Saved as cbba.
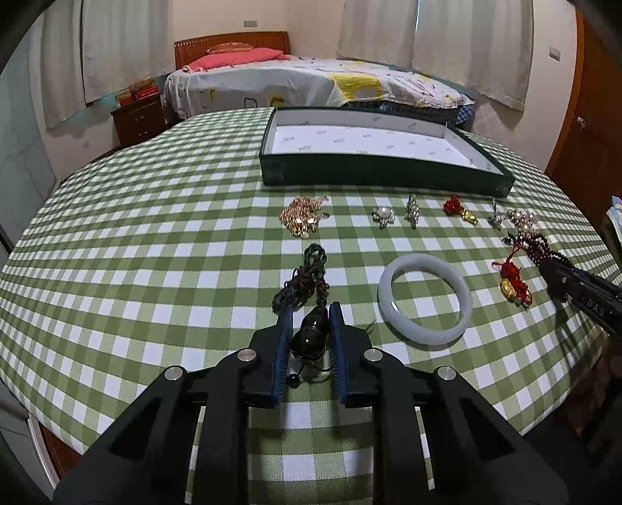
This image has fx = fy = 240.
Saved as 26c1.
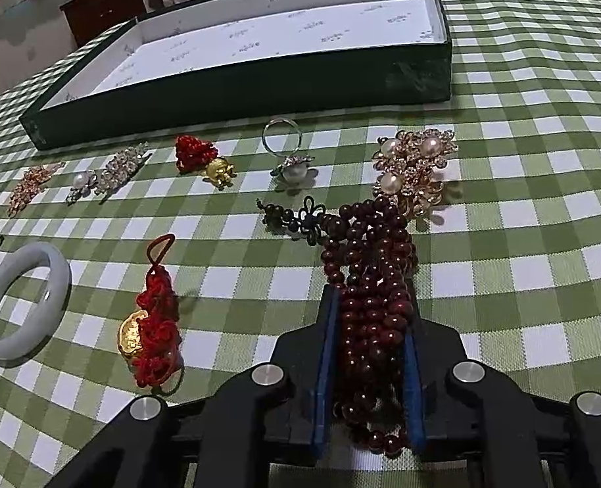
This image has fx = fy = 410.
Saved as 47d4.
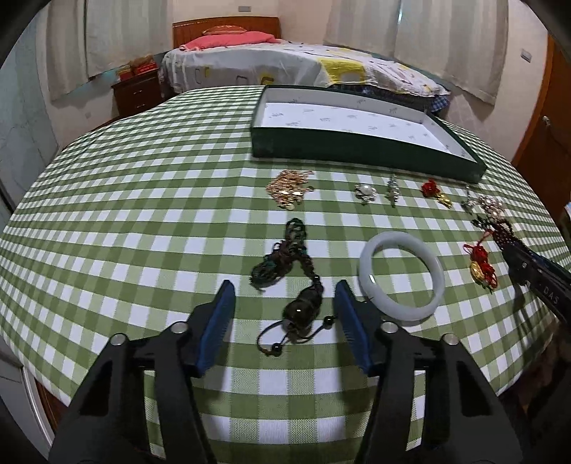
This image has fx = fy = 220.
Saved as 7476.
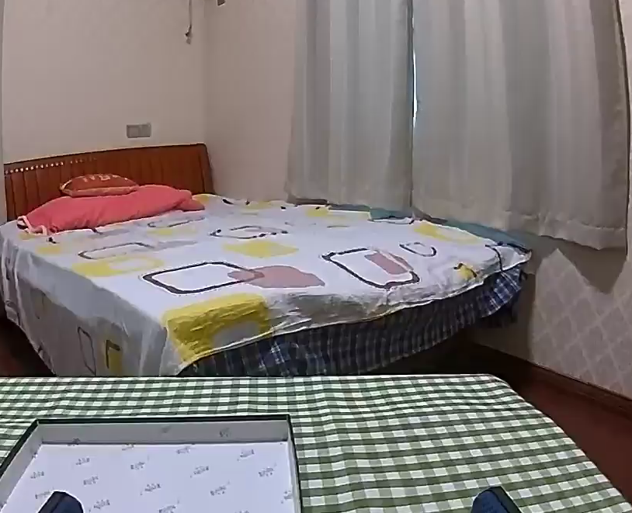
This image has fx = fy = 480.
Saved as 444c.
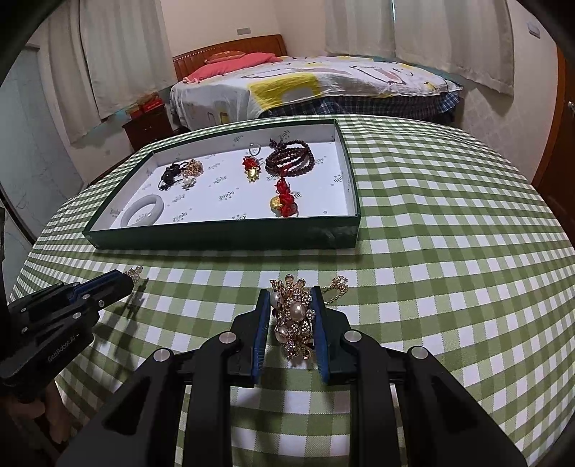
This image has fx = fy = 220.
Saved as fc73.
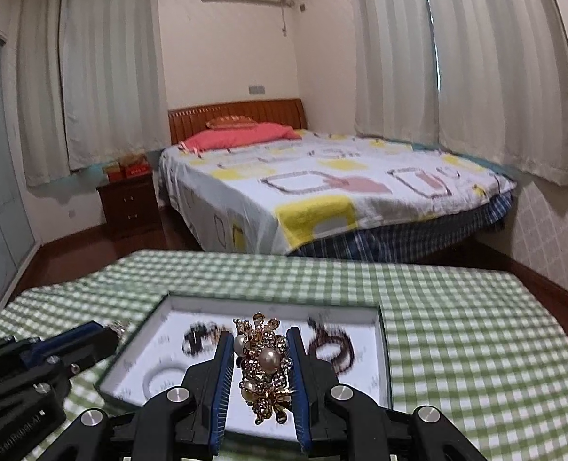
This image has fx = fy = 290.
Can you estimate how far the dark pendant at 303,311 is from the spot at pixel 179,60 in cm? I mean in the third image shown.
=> 198.1cm.
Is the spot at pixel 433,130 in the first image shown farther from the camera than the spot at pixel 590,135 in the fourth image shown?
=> No.
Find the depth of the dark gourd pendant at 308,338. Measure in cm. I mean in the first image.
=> 10.0cm.
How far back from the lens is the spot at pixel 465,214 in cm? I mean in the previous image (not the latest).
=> 17.8cm.
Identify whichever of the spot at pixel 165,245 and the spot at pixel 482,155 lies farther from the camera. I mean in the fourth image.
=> The spot at pixel 482,155.
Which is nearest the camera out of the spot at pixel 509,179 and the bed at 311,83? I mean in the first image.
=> The spot at pixel 509,179.
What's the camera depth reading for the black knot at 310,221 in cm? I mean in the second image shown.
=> 15.9cm.
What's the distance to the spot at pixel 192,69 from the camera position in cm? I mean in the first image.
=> 142.1cm.
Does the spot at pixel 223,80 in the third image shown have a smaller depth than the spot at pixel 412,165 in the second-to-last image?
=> No.
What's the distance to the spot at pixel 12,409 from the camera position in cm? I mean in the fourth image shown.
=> 61.7cm.
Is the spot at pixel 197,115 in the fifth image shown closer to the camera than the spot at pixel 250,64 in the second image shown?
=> No.
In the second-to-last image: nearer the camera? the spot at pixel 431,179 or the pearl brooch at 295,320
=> The pearl brooch at 295,320.
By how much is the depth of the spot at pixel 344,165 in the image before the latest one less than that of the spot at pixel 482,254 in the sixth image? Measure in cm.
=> 124.4cm.
